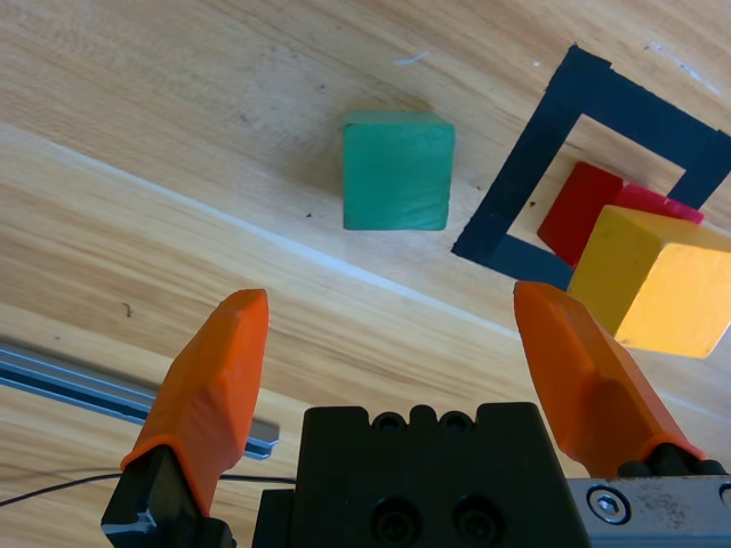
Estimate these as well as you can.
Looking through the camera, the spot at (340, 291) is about 232 millimeters away.
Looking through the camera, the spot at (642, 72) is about 191 millimeters away.
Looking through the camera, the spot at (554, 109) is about 196 millimeters away.
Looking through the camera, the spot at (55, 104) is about 186 millimeters away.
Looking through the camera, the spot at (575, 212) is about 198 millimeters away.
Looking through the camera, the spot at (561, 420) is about 108 millimeters away.
